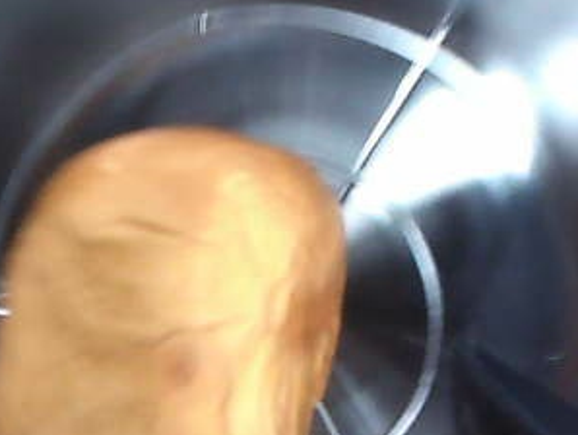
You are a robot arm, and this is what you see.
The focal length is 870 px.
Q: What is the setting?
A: A shiny metal basin, likely a sink
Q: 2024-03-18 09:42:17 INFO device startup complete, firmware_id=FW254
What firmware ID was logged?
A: The logged firmware ID is FW254.
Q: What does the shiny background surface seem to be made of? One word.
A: Metal
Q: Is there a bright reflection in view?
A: Yes, on the right side
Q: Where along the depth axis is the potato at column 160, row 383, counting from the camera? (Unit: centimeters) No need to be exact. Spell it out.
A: twelve centimetres
